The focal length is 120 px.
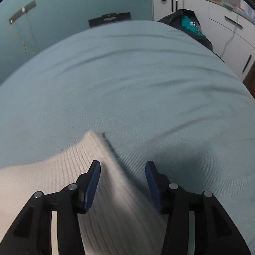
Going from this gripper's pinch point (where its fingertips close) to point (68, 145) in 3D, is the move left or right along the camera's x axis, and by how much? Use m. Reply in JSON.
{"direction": "left", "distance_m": 0.092}

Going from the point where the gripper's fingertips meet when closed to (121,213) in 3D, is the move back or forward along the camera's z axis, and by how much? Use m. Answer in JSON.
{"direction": "back", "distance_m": 0.030}

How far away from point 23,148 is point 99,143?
183 millimetres

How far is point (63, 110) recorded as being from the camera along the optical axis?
0.705ft

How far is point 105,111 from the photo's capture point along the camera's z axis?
0.668ft

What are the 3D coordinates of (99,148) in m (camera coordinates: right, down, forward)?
(-0.038, 0.029, 0.160)

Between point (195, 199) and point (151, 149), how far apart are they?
10.5 centimetres

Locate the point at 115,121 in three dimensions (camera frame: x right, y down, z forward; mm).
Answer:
(-19, -10, 193)

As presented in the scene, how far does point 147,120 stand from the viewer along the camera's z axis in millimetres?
189

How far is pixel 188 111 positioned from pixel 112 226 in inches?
8.07

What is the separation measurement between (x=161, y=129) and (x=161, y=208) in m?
0.133

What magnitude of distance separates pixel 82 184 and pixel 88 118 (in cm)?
13.8

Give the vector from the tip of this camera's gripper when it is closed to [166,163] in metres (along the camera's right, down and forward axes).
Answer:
(0.057, 0.005, 0.022)

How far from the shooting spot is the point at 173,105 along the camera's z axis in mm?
200

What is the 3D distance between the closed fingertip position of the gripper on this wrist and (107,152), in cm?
3.9

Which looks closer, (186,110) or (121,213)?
(121,213)

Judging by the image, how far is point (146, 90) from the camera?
8.64 inches

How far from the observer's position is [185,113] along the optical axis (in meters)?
0.190

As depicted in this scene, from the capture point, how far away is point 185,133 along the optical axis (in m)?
0.172

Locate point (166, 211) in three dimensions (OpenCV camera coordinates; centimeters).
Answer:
(2.6, 5.4, 6.0)

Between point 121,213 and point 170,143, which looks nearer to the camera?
point 121,213

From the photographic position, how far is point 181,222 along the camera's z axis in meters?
0.041

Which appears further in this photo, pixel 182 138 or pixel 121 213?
pixel 182 138

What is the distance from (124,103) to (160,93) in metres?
0.072

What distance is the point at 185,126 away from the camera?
0.178 metres
